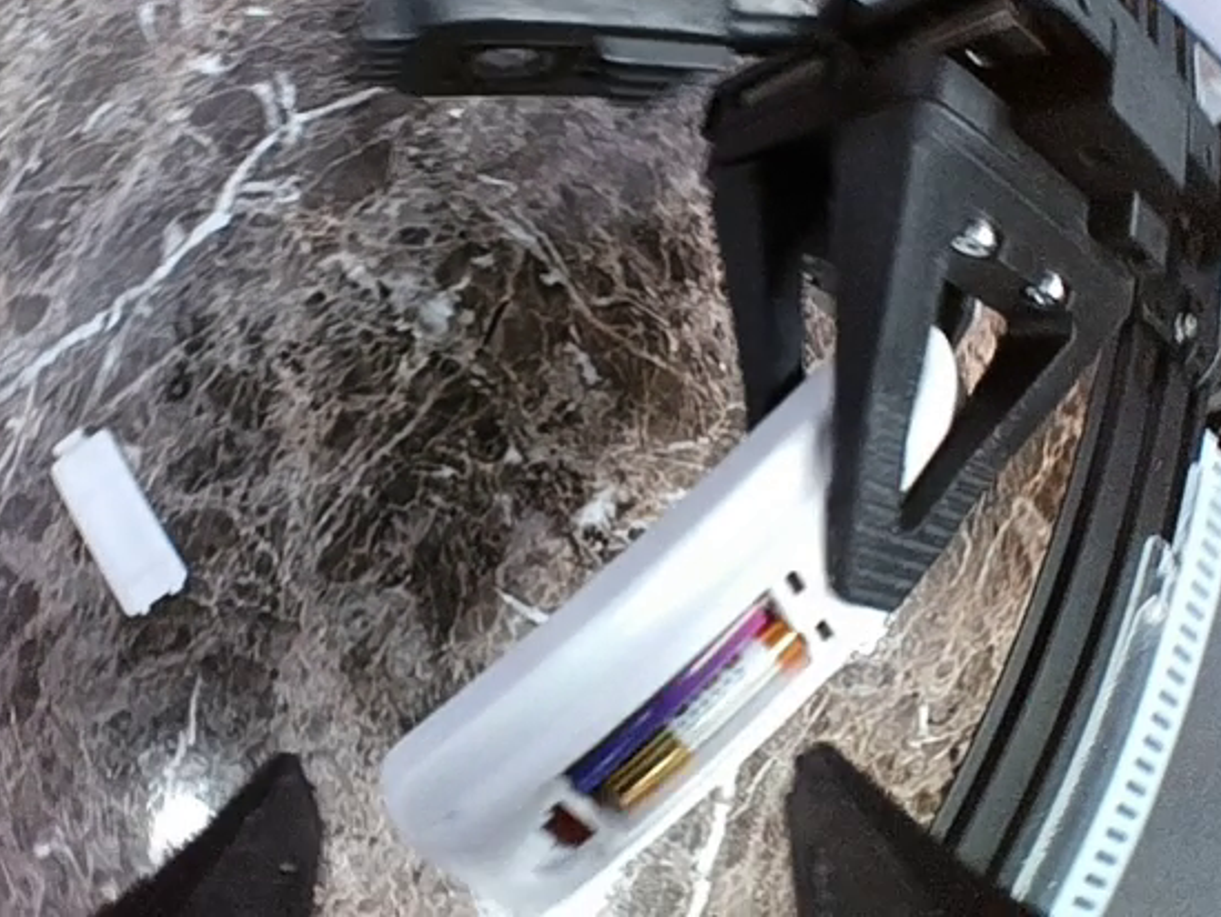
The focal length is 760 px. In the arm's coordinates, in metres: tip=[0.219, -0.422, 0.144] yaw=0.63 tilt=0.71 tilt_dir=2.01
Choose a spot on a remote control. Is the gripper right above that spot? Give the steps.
Remote control: at (580, 707)
Where the gripper would land: (539, 766)
Gap right in the picture ≈ 0.006 m
Gap up in the picture ≈ 0.009 m
Picture right, in the arm's axes = (cos(yaw), sin(yaw)) = (cos(0.63), sin(0.63)) = (0.808, 0.589)
Picture up, in the arm's axes = (-sin(yaw), cos(yaw)) = (-0.589, 0.808)
Move = gap right × picture right + gap up × picture up = 0.006 × (0.808, 0.589) + 0.009 × (-0.589, 0.808) = (0.000, 0.011) m
New position = tip + move = (0.219, -0.422) + (0.000, 0.011) = (0.219, -0.411) m
Length of the move = √(0.000² + 0.011²) = 0.011 m
Lined up (within 0.02 m)? 0.011 < 0.02, so yes
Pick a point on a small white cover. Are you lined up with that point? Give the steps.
Small white cover: at (118, 518)
Where the gripper would land: (539, 766)
Gap right in the picture ≈ -0.116 m
Gap up in the picture ≈ 0.048 m
Picture right, in the arm's axes = (cos(yaw), sin(yaw)) = (cos(0.63), sin(0.63)) = (0.808, 0.589)
Picture up, in the arm's axes = (-sin(yaw), cos(yaw)) = (-0.589, 0.808)
Move = gap right × picture right + gap up × picture up = -0.116 × (0.808, 0.589) + 0.048 × (-0.589, 0.808) = (-0.122, -0.030) m
New position = tip + move = (0.219, -0.422) + (-0.122, -0.030) = (0.097, -0.452) m
Length of the move = √((-0.122)² + (-0.030)²) = 0.126 m
Lined up (within 0.02 m)? 0.126 ≥ 0.02, so no
